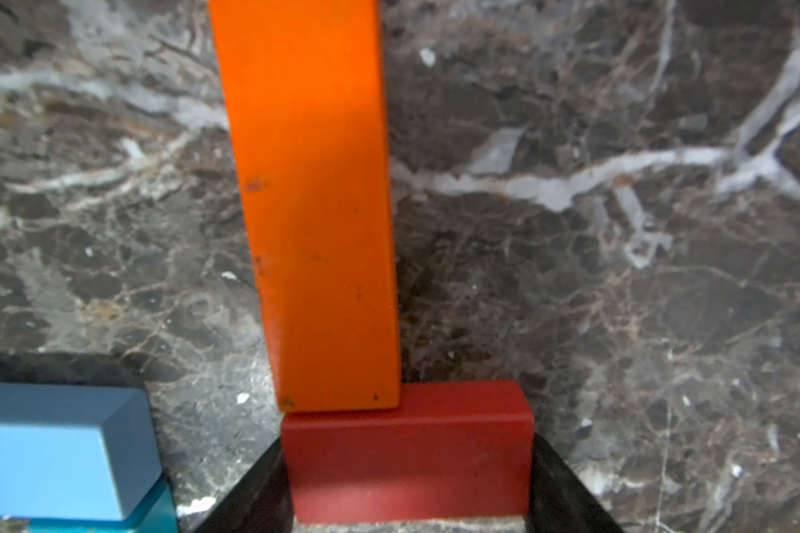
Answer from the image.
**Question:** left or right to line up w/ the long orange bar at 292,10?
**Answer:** Left.

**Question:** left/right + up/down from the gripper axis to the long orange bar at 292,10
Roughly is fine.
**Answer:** Left 2 cm; up 10 cm.

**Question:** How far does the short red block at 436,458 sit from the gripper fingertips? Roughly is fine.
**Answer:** ~2 cm.

